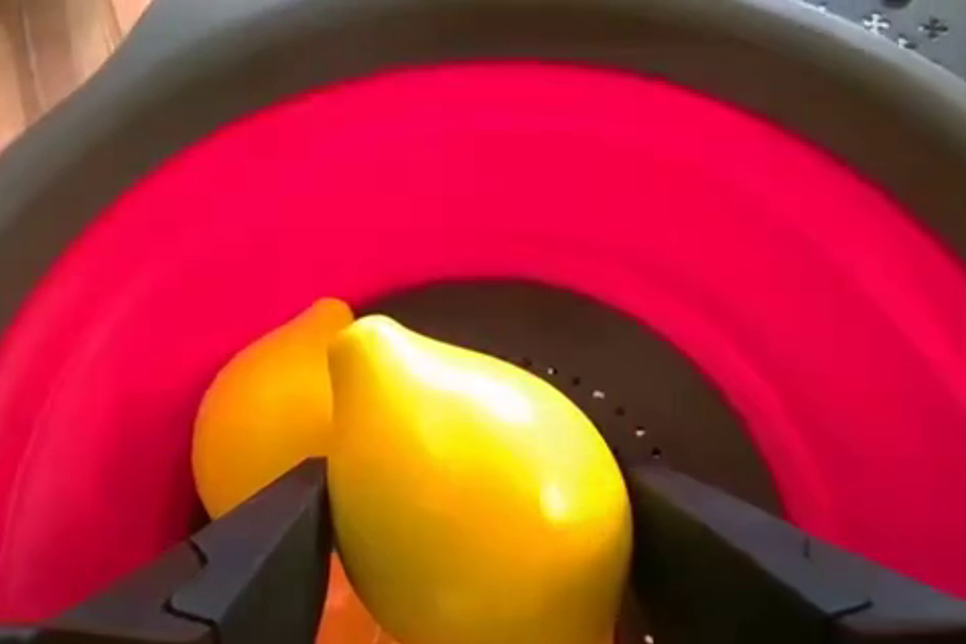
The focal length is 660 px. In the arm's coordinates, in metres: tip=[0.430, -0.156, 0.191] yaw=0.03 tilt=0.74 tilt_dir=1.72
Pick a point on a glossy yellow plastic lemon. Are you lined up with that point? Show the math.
Glossy yellow plastic lemon: pixel (469, 506)
Where the gripper would land, going straight down: (489, 481)
Error right in the image ≈ -0.003 m
Error up in the image ≈ -0.007 m
Image right, in the arm's axes = (cos(yaw), sin(yaw)) = (cos(0.03), sin(0.03)) = (1.000, 0.030)
Image up, in the arm's axes = (-sin(yaw), cos(yaw)) = (-0.030, 1.000)
Move = error right × image right + error up × image up = -0.003 × (1.000, 0.030) + (-0.007) × (-0.030, 1.000) = (-0.003, -0.007) m
New position = tip + move = (0.430, -0.156) + (-0.003, -0.007) = (0.427, -0.163) m
Length of the move = √((-0.003)² + (-0.007)²) = 0.008 m
Lined up (within 0.02 m)? 0.008 < 0.02, so yes
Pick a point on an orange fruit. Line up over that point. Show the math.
Orange fruit: pixel (258, 415)
Where the gripper would land, going straight down: (489, 481)
Error right in the image ≈ -0.045 m
Error up in the image ≈ 0.017 m
Image right, in the arm's axes = (cos(yaw), sin(yaw)) = (cos(0.03), sin(0.03)) = (1.000, 0.030)
Image up, in the arm's axes = (-sin(yaw), cos(yaw)) = (-0.030, 1.000)
Move = error right × image right + error up × image up = -0.045 × (1.000, 0.030) + 0.017 × (-0.030, 1.000) = (-0.046, 0.016) m
New position = tip + move = (0.430, -0.156) + (-0.046, 0.016) = (0.384, -0.140) m
Length of the move = √((-0.046)² + 0.016²) = 0.049 m
Already lined up (within 0.02 m)? 0.049 ≥ 0.02, so no
